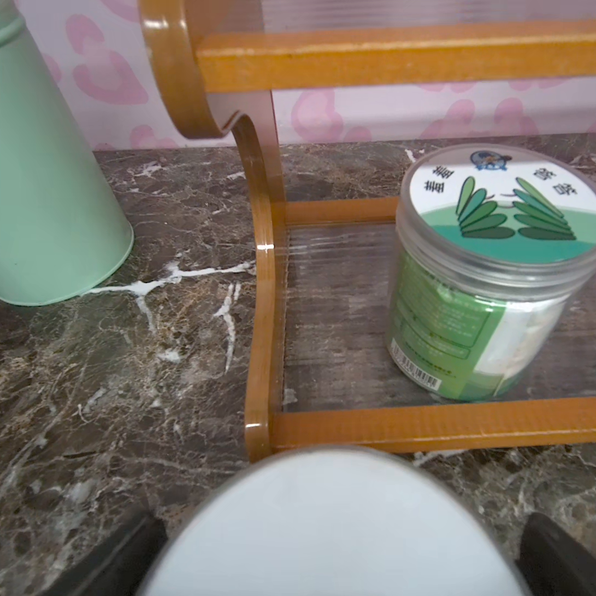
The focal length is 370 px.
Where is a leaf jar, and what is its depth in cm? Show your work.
Position in the image: (505, 224)
Opposite edges: (397, 206), (557, 320)
Size in pixels = sqrt((557 - 397)^2 + (320 - 206)^2) = 196 px
Real size: about 7.7 cm
Distance from the camera = focal length * real size / size in pixels = 370 * 7.7 / 196 = 14.5 cm
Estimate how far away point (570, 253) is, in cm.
12.7
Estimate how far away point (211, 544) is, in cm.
7.6
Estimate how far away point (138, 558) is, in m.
0.080
